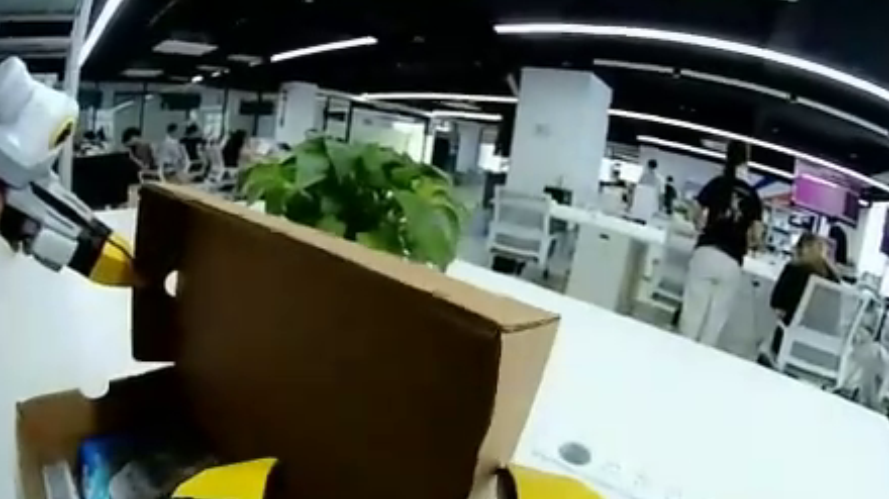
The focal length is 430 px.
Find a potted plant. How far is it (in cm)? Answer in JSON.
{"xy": [364, 192], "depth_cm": 61.7}
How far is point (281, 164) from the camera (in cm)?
65.6
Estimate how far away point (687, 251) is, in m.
2.36
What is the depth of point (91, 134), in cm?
463.7
